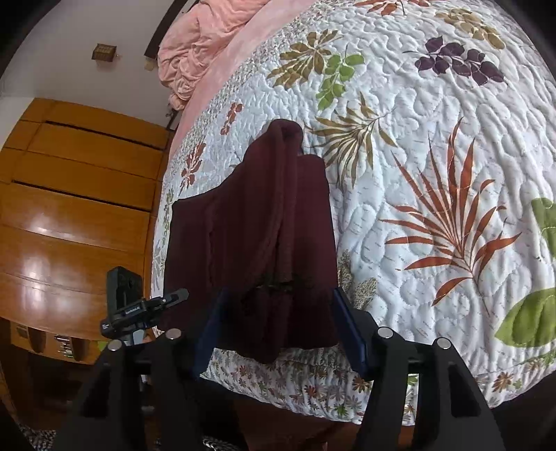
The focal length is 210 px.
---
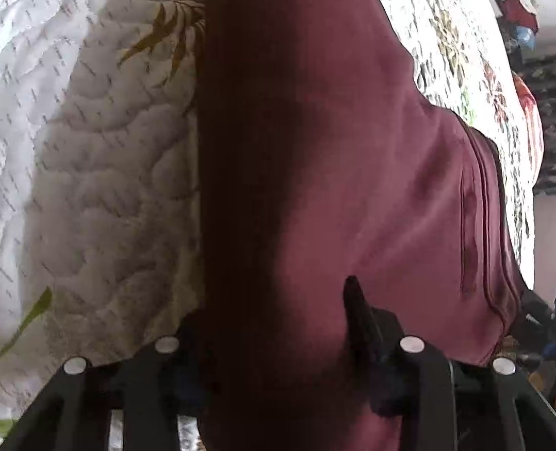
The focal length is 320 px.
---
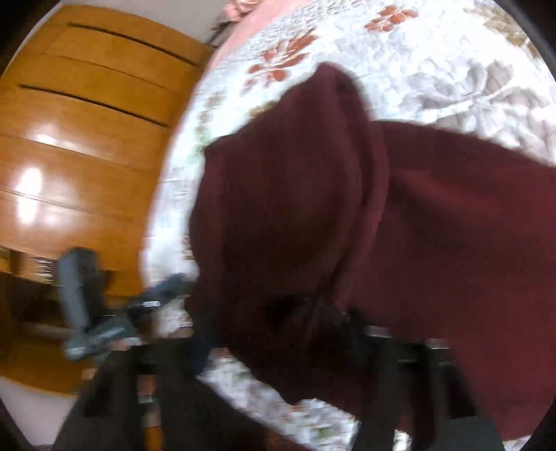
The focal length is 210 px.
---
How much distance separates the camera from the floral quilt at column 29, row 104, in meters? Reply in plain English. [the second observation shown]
Its depth is about 0.078 m.
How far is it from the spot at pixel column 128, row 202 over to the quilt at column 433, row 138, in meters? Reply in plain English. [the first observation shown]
About 2.126 m apart.
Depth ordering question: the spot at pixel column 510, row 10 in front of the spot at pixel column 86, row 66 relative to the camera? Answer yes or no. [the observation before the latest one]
No.
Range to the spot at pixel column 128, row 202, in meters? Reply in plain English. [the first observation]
About 1.599 m.
